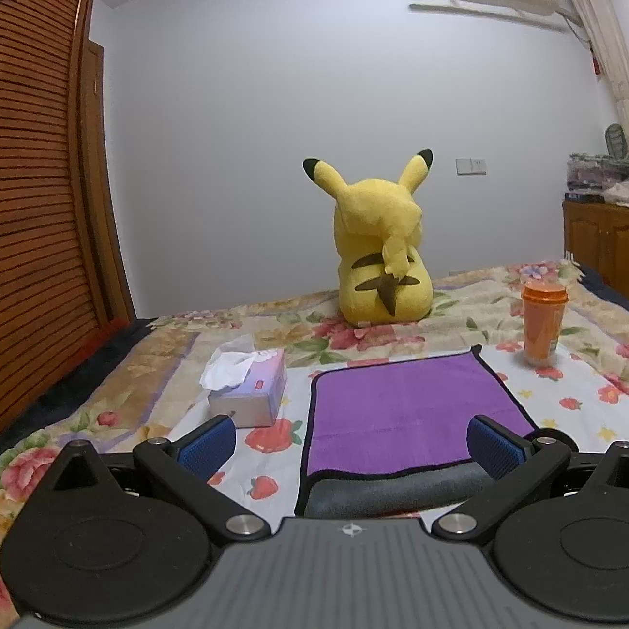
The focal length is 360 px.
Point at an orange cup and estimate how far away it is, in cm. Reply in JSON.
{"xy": [545, 300], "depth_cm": 51.2}
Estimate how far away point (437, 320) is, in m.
0.842
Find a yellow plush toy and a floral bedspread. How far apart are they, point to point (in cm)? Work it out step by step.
Yellow plush toy: pixel (378, 230), depth ≈ 78.7 cm
Floral bedspread: pixel (152, 389), depth ≈ 62.4 cm
Gap across the image ≈ 56.6 cm
Depth gap = 78.7 - 62.4 = 16.3 cm
Straight-line distance = √(gap across the image² + depth gap²) = √(56.6² + 16.3²) = 58.9 cm
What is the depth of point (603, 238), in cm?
147.4
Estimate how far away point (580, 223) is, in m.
1.641
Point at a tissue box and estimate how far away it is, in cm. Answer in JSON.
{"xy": [252, 405], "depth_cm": 47.8}
